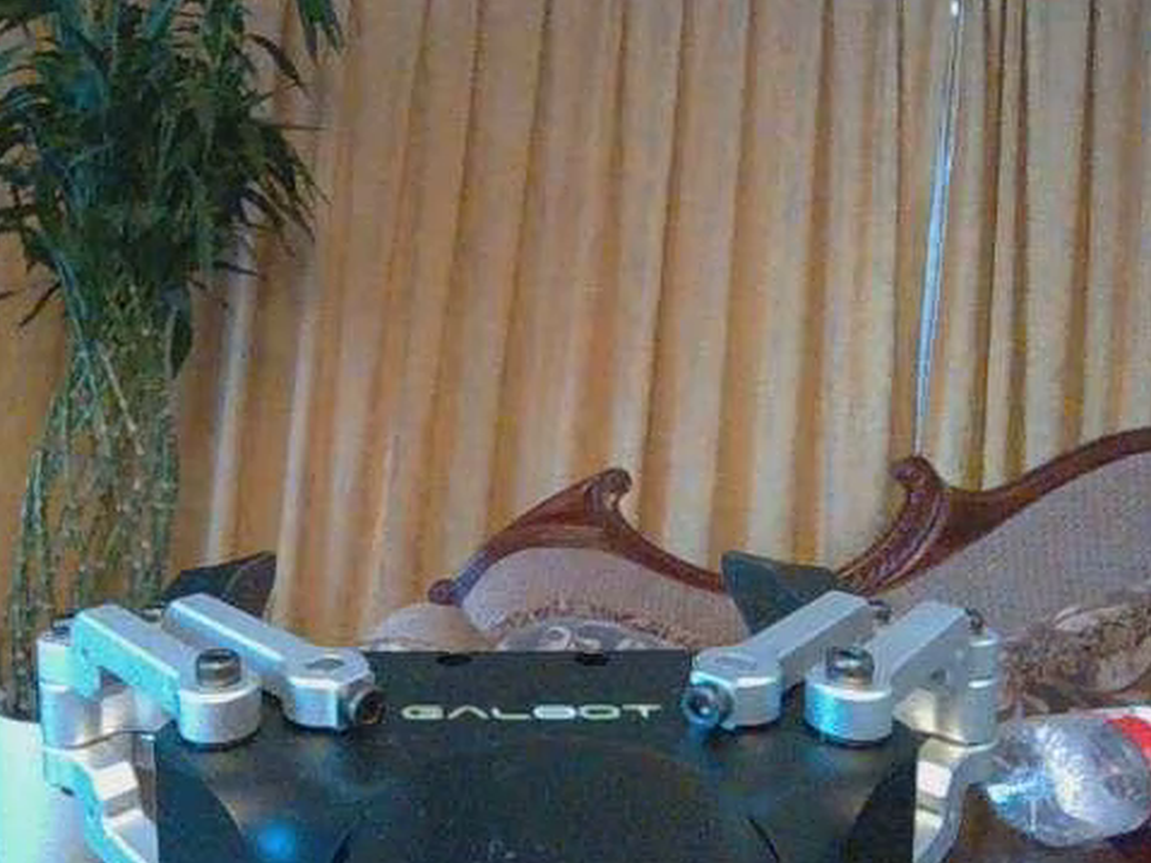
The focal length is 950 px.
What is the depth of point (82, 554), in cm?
202.1
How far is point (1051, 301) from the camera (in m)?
2.25
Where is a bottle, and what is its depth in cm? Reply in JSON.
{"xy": [1077, 777], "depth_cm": 48.8}
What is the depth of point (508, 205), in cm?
247.2
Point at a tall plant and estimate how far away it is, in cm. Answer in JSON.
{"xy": [138, 152], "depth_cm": 184.7}
